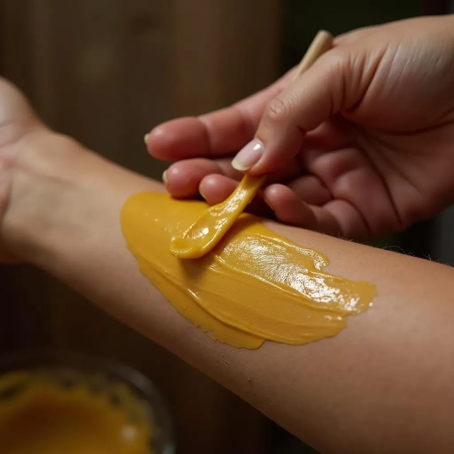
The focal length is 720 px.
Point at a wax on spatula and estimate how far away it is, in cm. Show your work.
Location: (244, 190)
Endpoints: (191, 257), (329, 34)
Span in pixels = sqrt((329 - 191)^2 + (257 - 34)^2) = 262 px
Real span: about 10.5 cm
Depth = focal length * real span / span in pixels = 720 * 10.5 / 262 = 28.9 cm
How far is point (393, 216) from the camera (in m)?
0.358
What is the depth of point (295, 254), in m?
0.269
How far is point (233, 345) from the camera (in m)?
0.270
